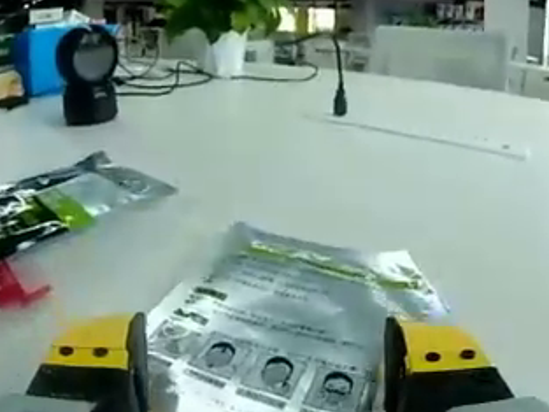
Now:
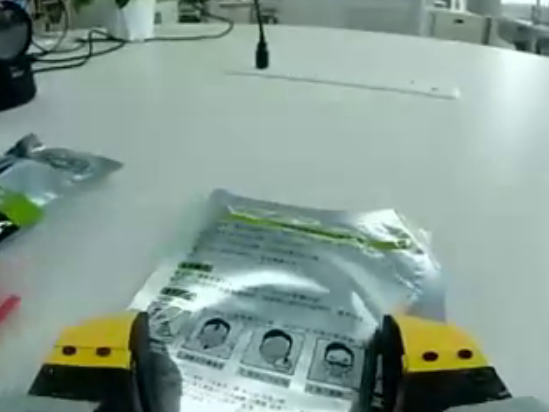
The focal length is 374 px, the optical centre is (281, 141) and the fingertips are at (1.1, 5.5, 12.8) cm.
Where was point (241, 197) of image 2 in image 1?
[263, 232]
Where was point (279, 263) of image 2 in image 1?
[291, 297]
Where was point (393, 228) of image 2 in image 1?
[407, 269]
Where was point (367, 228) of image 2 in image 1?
[380, 268]
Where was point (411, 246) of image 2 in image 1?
[422, 286]
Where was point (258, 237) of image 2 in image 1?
[274, 271]
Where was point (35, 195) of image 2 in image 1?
[91, 205]
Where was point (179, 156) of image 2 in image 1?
[232, 190]
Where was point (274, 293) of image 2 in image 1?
[283, 324]
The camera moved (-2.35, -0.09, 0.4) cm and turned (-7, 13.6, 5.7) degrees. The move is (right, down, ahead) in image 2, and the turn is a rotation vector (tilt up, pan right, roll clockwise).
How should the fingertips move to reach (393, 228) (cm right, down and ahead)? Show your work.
Match in image 1: (407, 269)
Lens distortion: too large to triangulate
Estimated depth ≈ 17.0 cm
Right of the camera ≈ 5.4 cm
Down from the camera ≈ 4.2 cm
From the fingertips = (right, down, depth) − fingertips = (5.4, 4.2, 17.0) − (1.1, 5.5, 12.8) = (4.3, -1.3, 4.2) cm
Between the fingers? no
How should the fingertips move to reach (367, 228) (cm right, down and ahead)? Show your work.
Match in image 1: (380, 268)
Lens distortion: too large to triangulate
Estimated depth ≈ 17.1 cm
Right of the camera ≈ 4.1 cm
Down from the camera ≈ 4.2 cm
From the fingertips = (right, down, depth) − fingertips = (4.1, 4.2, 17.1) − (1.1, 5.5, 12.8) = (3.0, -1.3, 4.3) cm
Between the fingers? no
